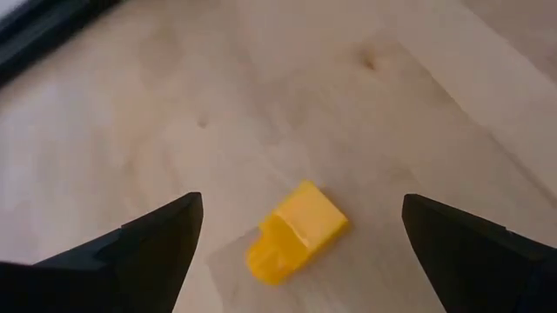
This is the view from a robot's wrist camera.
pointing at the yellow block: required horizontal and vertical move
(Unit: millimeters) Roughly is fine. 3 right and 26 down
How much more must the gripper move forward for its fingers to be level with the yellow block in millimeters? Roughly is fine. Digits only. 31
